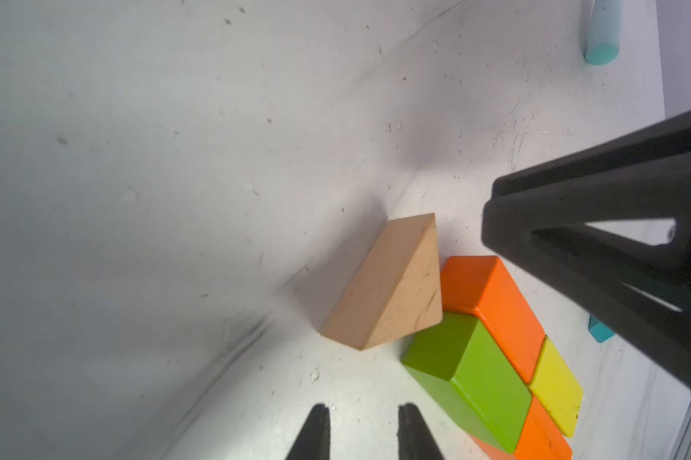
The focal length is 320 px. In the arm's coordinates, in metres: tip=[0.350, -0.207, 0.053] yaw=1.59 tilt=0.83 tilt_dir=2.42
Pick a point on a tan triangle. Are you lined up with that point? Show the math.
Tan triangle: at (385, 284)
Where the gripper would land if lowered straight down: (313, 389)
Error right in the picture ≈ 0.016 m
Error up in the picture ≈ 0.038 m
Picture right, in the arm's axes = (cos(yaw), sin(yaw)) = (cos(1.59), sin(1.59)) = (-0.019, 1.000)
Picture up, in the arm's axes = (-sin(yaw), cos(yaw)) = (-1.000, -0.019)
Move = error right × picture right + error up × picture up = 0.016 × (-0.019, 1.000) + 0.038 × (-1.000, -0.019) = (-0.038, 0.015) m
Goal = tip + move = (0.350, -0.207) + (-0.038, 0.015) = (0.312, -0.192) m
Length of the move = √((-0.038)² + 0.015²) = 0.041 m
Lined up (within 0.02 m)? 0.041 ≥ 0.02, so no
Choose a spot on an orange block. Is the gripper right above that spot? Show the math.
Orange block: at (493, 305)
Where the gripper would land if lowered straight down: (313, 389)
Error right in the picture ≈ 0.076 m
Error up in the picture ≈ 0.029 m
Picture right, in the arm's axes = (cos(yaw), sin(yaw)) = (cos(1.59), sin(1.59)) = (-0.019, 1.000)
Picture up, in the arm's axes = (-sin(yaw), cos(yaw)) = (-1.000, -0.019)
Move = error right × picture right + error up × picture up = 0.076 × (-0.019, 1.000) + 0.029 × (-1.000, -0.019) = (-0.030, 0.075) m
Goal = tip + move = (0.350, -0.207) + (-0.030, 0.075) = (0.320, -0.132) m
Length of the move = √((-0.030)² + 0.075²) = 0.081 m
Lined up (within 0.02 m)? 0.081 ≥ 0.02, so no
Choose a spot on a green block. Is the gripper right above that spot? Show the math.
Green block: at (470, 374)
Where the gripper would land if lowered straight down: (313, 389)
Error right in the picture ≈ 0.057 m
Error up in the picture ≈ 0.003 m
Picture right, in the arm's axes = (cos(yaw), sin(yaw)) = (cos(1.59), sin(1.59)) = (-0.019, 1.000)
Picture up, in the arm's axes = (-sin(yaw), cos(yaw)) = (-1.000, -0.019)
Move = error right × picture right + error up × picture up = 0.057 × (-0.019, 1.000) + 0.003 × (-1.000, -0.019) = (-0.004, 0.057) m
Goal = tip + move = (0.350, -0.207) + (-0.004, 0.057) = (0.346, -0.150) m
Length of the move = √((-0.004)² + 0.057²) = 0.057 m
Lined up (within 0.02 m)? 0.057 ≥ 0.02, so no
